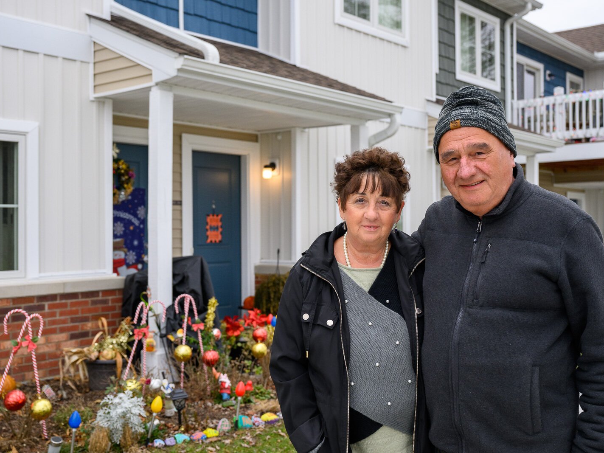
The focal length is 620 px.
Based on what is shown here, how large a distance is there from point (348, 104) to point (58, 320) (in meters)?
3.67

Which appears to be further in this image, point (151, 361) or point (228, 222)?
point (228, 222)

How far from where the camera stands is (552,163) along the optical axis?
12.8 m

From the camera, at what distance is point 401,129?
926 centimetres

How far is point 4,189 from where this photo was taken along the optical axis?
17.3 feet

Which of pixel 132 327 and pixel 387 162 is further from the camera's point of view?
pixel 132 327

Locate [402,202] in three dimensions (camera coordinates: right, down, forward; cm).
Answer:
(38, -9, 233)

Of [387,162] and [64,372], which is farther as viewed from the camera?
[64,372]

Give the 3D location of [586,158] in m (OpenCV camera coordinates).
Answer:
(5.29, -1.27, 11.61)

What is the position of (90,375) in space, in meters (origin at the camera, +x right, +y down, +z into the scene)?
(-1.78, 1.26, 5.23)

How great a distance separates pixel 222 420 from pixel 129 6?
14.5 ft

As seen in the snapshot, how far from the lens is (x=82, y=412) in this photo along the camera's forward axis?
4429 millimetres

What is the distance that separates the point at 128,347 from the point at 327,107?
3244 millimetres

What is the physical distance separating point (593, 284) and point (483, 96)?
666 mm

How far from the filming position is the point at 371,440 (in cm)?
217

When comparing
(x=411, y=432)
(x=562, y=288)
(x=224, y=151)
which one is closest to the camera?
(x=562, y=288)

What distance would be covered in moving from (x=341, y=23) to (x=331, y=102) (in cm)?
226

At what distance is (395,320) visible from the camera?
215 centimetres

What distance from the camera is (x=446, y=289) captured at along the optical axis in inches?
78.9

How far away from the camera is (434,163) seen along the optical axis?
10.0 m

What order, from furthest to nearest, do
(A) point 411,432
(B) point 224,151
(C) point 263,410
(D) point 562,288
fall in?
(B) point 224,151 > (C) point 263,410 > (A) point 411,432 > (D) point 562,288

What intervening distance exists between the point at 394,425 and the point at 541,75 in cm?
1443

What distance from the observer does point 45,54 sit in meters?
5.43
